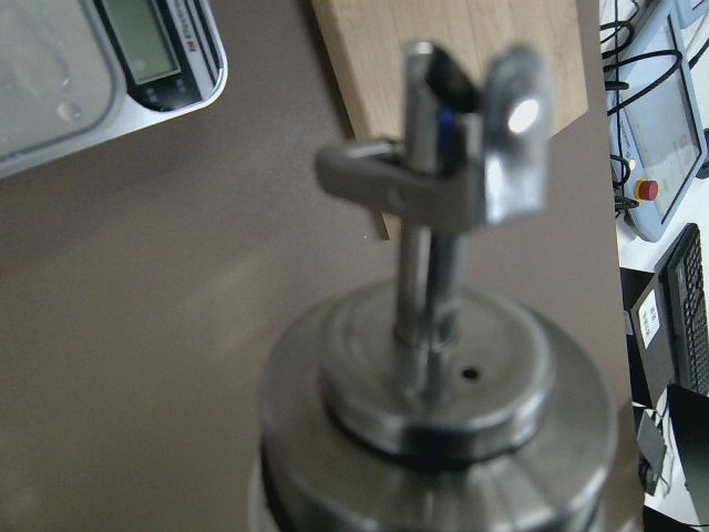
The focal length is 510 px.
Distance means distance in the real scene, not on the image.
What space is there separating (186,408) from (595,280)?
0.446m

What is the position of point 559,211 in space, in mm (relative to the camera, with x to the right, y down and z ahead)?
(193, -50, 485)

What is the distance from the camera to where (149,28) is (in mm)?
221

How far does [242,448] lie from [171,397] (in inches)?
2.41

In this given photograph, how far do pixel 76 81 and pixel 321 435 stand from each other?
0.558ft

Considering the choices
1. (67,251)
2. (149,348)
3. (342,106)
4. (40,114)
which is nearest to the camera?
(40,114)

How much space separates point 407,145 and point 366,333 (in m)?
0.045

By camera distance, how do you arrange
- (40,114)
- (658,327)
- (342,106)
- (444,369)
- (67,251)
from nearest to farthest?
(444,369) < (40,114) < (67,251) < (342,106) < (658,327)

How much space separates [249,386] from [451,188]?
0.252m

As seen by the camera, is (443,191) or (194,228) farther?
(194,228)

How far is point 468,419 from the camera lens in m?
0.095

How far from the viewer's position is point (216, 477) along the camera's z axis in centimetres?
30.6

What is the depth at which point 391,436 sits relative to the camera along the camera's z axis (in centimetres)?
9.6

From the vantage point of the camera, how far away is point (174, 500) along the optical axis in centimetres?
29.2

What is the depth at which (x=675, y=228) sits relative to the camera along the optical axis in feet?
2.992

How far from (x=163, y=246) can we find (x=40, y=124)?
0.284 feet

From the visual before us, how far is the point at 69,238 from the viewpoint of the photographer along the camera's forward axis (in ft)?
0.773

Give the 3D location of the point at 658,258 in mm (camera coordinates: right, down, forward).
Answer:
(526, -10, 888)

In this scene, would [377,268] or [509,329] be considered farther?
[377,268]

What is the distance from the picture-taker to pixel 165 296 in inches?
10.55

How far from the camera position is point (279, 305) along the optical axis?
1.025 ft

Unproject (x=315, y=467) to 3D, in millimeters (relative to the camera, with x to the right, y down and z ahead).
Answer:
(-8, 38, 96)
